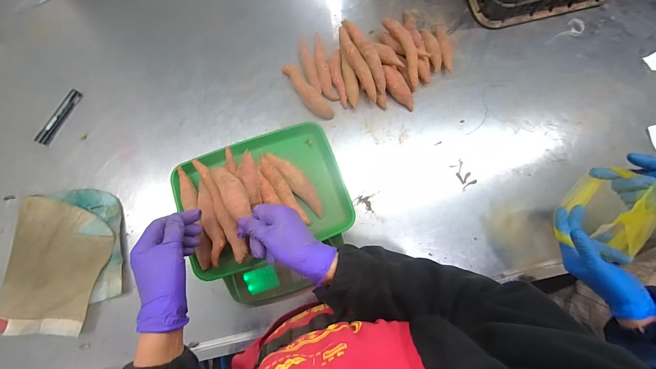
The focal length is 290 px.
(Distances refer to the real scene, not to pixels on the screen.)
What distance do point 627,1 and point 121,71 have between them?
4.288 ft

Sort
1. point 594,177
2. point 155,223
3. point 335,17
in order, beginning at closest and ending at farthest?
1. point 155,223
2. point 594,177
3. point 335,17

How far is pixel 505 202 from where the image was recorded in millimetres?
636

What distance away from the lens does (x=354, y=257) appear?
14.04 inches

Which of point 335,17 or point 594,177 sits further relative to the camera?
point 335,17

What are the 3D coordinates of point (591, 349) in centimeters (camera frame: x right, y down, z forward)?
(18.5, 11.5, 20.3)

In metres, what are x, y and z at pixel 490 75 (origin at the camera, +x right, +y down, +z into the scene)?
(0.393, -0.264, 0.703)

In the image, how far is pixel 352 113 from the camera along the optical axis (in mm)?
683

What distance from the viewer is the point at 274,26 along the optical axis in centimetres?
74.3

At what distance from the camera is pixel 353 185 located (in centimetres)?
64.3

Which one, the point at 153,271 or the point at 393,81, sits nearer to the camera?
the point at 153,271

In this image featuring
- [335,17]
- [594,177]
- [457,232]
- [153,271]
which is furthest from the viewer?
[335,17]

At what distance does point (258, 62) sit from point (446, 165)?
519 millimetres

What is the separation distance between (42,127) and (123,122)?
0.568 feet

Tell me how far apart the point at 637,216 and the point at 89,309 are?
973 mm

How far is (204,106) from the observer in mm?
683

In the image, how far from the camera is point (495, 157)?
66.0 cm

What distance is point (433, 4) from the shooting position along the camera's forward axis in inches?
29.54

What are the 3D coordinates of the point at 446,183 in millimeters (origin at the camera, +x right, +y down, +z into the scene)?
(264, -2, 647)

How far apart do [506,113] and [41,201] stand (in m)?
1.00

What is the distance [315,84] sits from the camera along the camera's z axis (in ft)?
2.22

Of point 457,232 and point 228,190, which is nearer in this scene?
point 228,190

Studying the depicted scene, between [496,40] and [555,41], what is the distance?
14.2 centimetres
